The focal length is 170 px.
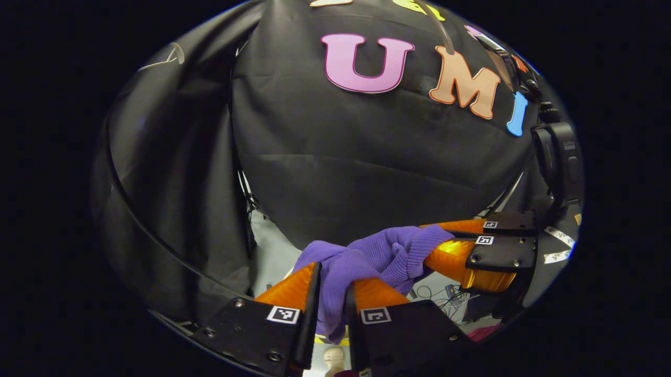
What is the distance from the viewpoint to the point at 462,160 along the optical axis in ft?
1.515

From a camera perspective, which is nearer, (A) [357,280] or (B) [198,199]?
(A) [357,280]

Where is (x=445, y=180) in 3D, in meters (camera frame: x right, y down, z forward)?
(0.404, -0.048, 0.526)

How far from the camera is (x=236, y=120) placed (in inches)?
18.71

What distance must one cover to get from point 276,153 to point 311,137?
5.57 inches

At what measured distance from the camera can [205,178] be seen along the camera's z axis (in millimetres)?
482

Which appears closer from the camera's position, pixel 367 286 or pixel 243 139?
pixel 367 286

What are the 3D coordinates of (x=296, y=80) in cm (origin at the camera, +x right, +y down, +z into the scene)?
(-11.7, -37.4, 38.0)

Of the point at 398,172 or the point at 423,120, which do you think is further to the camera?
the point at 398,172

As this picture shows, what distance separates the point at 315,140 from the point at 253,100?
0.273 meters

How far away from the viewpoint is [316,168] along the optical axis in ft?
1.782

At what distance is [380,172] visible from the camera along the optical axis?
21.23 inches

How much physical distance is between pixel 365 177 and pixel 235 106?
0.550 meters

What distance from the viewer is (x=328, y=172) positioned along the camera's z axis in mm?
555

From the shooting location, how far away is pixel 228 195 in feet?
1.861

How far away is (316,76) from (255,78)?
8.33 inches

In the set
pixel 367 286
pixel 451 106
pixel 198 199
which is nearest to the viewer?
pixel 367 286

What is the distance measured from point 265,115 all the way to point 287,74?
172 millimetres

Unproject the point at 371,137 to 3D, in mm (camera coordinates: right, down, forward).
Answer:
(104, -185, 471)

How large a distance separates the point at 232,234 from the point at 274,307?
2.319 feet

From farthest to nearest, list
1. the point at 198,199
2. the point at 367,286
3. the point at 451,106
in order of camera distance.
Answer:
the point at 198,199, the point at 451,106, the point at 367,286

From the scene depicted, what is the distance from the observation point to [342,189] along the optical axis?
1.953 feet

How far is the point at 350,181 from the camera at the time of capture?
1.872 feet
